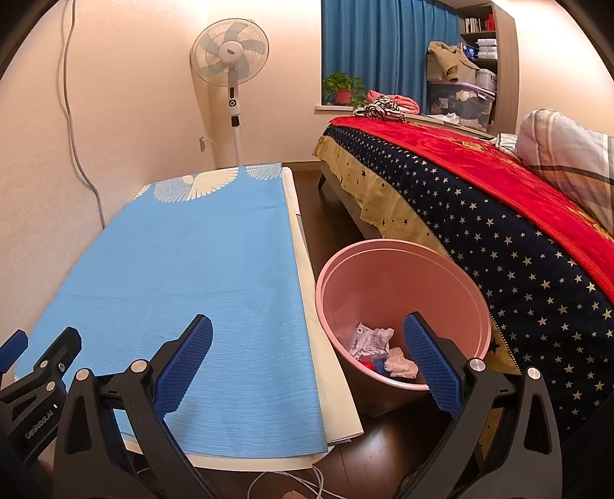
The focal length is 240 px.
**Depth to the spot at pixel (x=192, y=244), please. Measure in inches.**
Seen from the camera, the spot at pixel (x=192, y=244) lies at a depth of 14.1 inches.

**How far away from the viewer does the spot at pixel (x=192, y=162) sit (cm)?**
The distance from the camera to the spot at pixel (x=192, y=162) is 107.5 centimetres.

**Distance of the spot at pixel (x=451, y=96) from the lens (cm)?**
The depth of the spot at pixel (x=451, y=96) is 157.6 centimetres.

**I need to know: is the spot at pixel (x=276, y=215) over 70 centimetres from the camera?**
no

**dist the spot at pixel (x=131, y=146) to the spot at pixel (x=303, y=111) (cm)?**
A string stretched from the spot at pixel (x=131, y=146) to the spot at pixel (x=303, y=111) would measure 122.6 centimetres.

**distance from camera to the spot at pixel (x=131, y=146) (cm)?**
The distance between the lens and the spot at pixel (x=131, y=146) is 51.2 centimetres.

